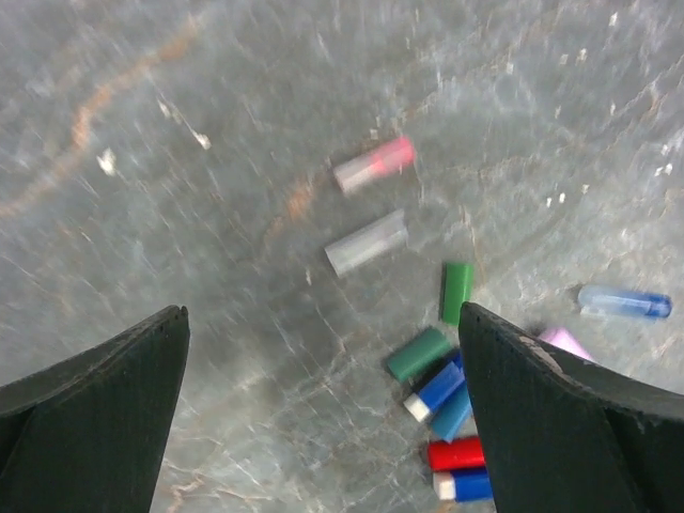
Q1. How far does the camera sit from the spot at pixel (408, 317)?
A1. About 23.0 centimeters.

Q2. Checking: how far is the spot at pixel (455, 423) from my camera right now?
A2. About 22.0 centimeters.

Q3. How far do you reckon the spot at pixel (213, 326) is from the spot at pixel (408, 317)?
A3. About 9.6 centimeters.

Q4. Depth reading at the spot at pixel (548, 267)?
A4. About 23.7 centimeters.

